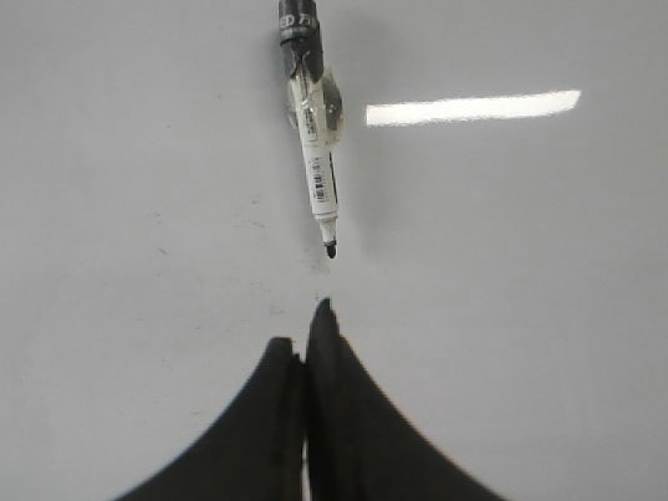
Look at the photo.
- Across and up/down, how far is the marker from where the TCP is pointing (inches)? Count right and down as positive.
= (0.2, -0.7)
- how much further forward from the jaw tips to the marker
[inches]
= 8.7
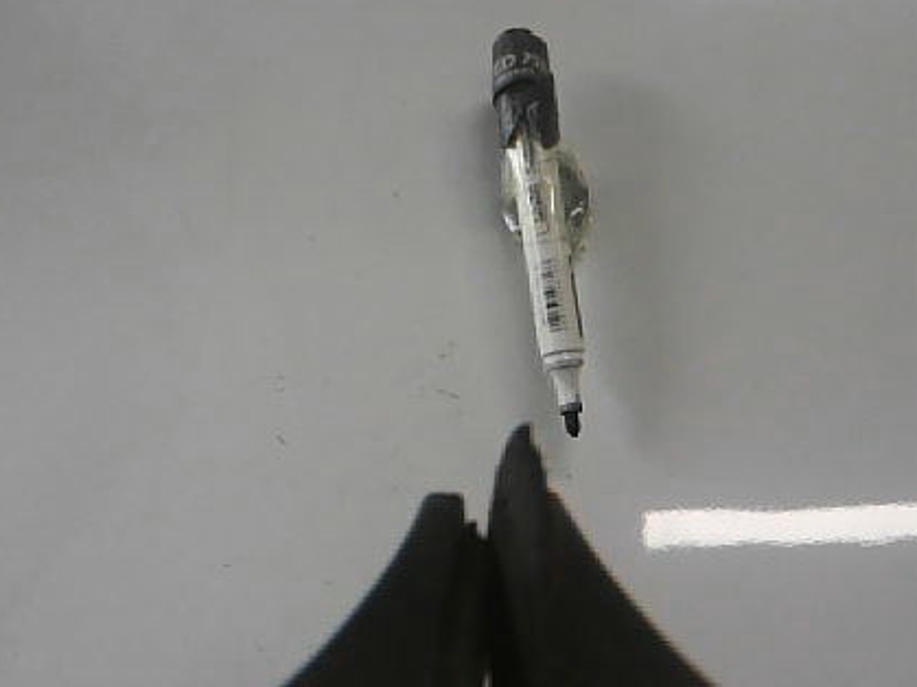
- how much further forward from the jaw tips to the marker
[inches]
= 9.3
